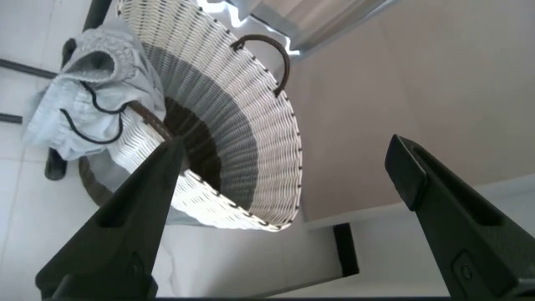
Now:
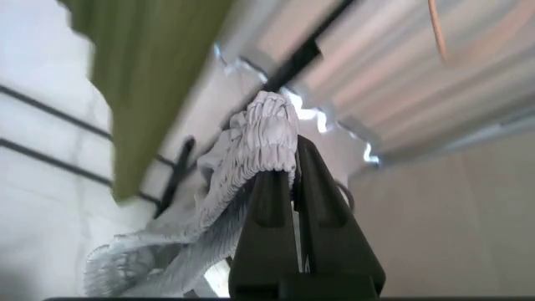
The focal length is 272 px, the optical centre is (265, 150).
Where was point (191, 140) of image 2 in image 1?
[73, 43]
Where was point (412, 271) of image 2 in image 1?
[347, 141]
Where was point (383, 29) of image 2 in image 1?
out of view
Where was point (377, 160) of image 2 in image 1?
[298, 53]
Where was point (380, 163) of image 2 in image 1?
[302, 54]
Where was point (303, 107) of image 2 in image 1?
[209, 1]
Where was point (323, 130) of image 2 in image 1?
[237, 24]
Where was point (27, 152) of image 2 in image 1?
out of view
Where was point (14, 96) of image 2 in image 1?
out of view
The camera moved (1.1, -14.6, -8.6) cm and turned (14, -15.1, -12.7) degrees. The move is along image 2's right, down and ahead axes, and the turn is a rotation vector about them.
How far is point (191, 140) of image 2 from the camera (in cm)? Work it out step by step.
In image 1: (73, 43)
Lens distortion: small
Corrected for the turn = (73, 43) rotated by (-14, 15.1, 12.7) degrees = (189, 97)
Disparity in y = 97 - 140 = -43 px
Pixels from centre = 97 - 150 = -53 px
Depth = (focal length × move down - pixels from centre × move ahead) / disparity = (272 × (-14.6) - (-53) × (-8.6)) / (-43) = (-3971.2 - 455.8) / (-43) = -4427 / (-43) = 103.0 cm
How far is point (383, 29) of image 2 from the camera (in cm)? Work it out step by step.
In image 1: out of view, so can't triangulate
Depth ≈ 104.5 cm
